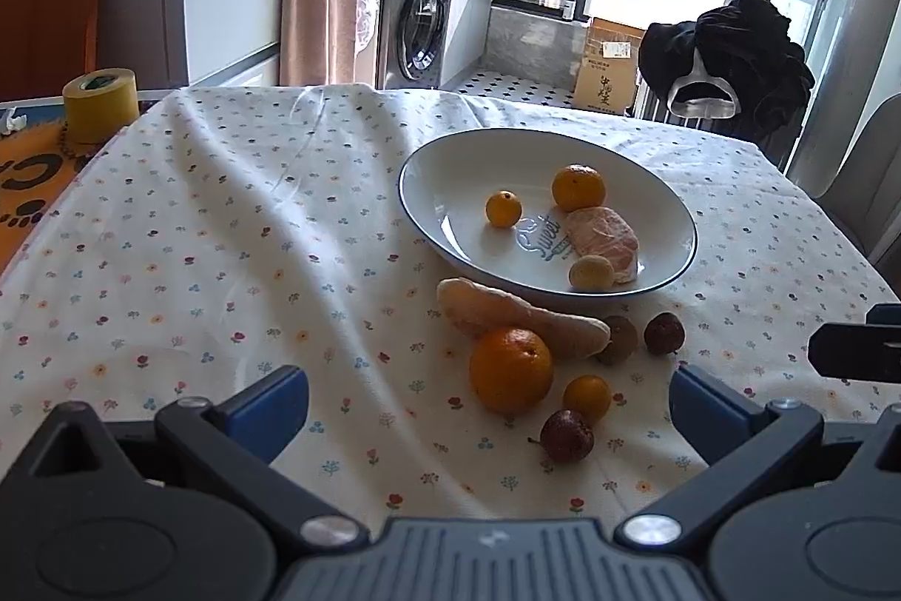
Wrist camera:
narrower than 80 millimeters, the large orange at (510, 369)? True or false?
true
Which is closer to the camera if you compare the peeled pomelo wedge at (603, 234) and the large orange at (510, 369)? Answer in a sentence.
Between the peeled pomelo wedge at (603, 234) and the large orange at (510, 369), the one more in the foreground is the large orange.
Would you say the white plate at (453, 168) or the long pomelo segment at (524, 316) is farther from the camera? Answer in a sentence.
As for the white plate at (453, 168) and the long pomelo segment at (524, 316), the farther away is the white plate.
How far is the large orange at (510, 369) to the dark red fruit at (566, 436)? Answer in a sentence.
The vector from the large orange at (510, 369) to the dark red fruit at (566, 436) has a length of 41 millimeters.
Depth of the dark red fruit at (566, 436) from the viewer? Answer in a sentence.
The dark red fruit at (566, 436) appears at a camera distance of 239 millimeters.
